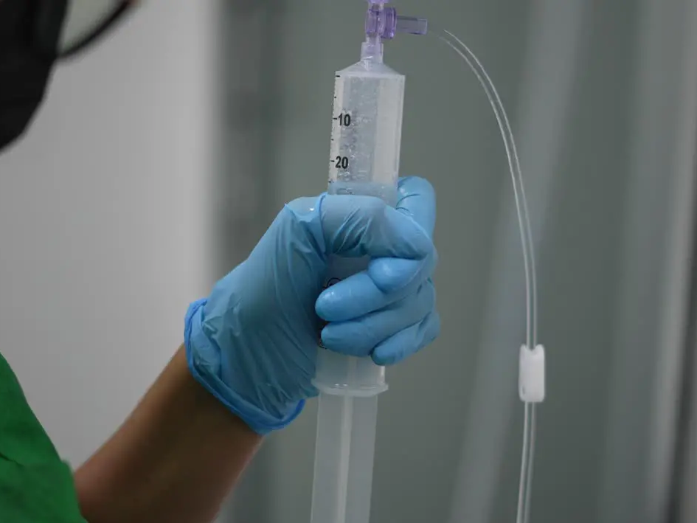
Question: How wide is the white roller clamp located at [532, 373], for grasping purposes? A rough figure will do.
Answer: 1 cm

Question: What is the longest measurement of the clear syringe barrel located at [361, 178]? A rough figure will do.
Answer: 13 cm

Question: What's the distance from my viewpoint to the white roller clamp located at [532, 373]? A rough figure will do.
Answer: 46 cm

